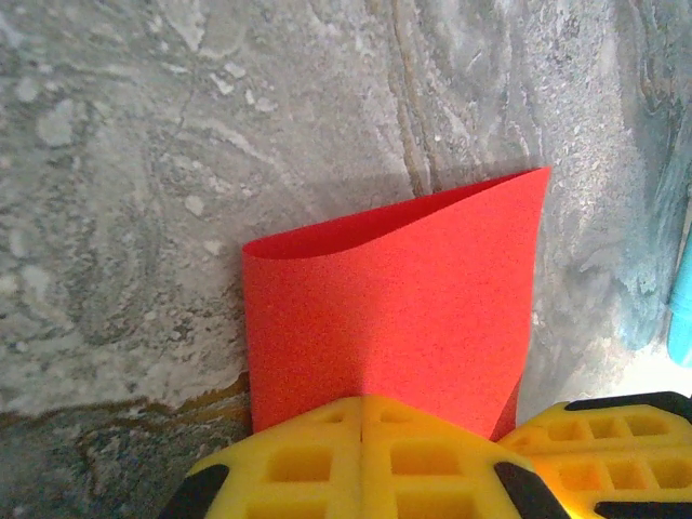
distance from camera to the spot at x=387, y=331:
9.2 cm
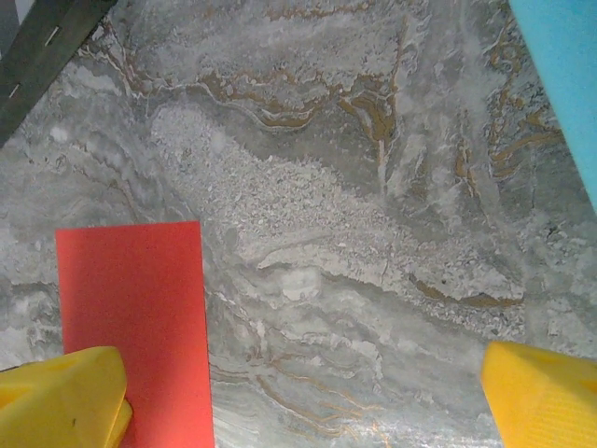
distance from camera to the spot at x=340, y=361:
16.8 cm
